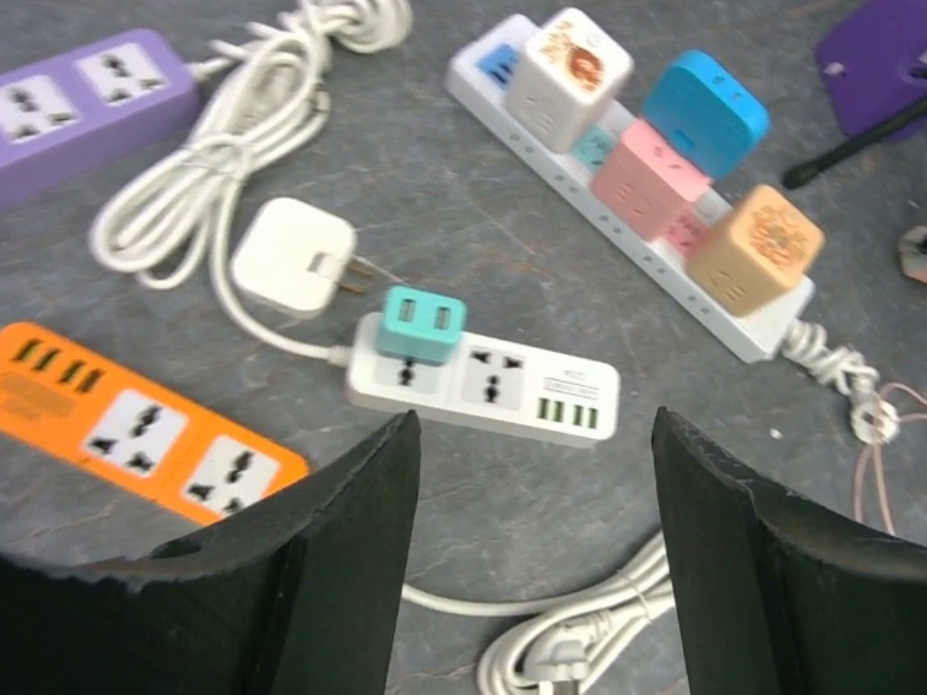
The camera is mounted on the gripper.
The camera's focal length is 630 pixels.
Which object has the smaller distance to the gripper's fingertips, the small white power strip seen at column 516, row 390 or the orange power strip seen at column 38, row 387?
small white power strip
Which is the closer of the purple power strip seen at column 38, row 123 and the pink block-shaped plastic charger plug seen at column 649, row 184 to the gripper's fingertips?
pink block-shaped plastic charger plug
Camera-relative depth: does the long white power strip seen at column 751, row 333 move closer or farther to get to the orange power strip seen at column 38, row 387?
closer
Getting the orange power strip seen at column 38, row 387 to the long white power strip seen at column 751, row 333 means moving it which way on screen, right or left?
right
